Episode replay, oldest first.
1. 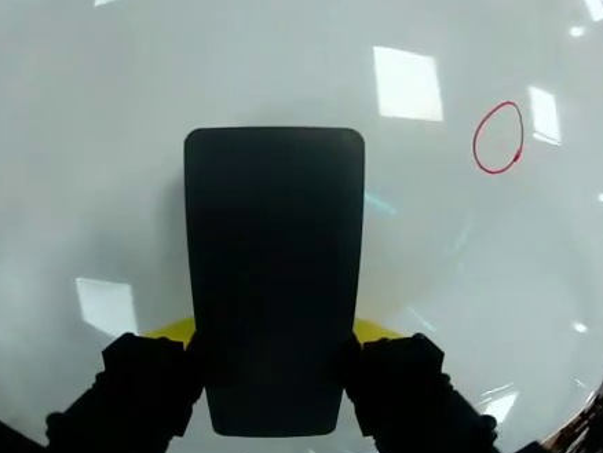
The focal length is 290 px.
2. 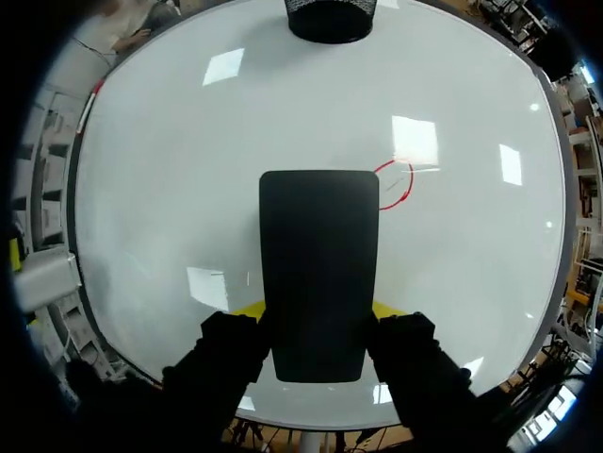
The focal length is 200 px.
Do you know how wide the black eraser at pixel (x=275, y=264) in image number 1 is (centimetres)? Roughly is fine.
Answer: About 5 cm
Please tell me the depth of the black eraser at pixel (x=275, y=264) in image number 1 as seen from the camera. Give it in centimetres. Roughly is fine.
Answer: About 8 cm
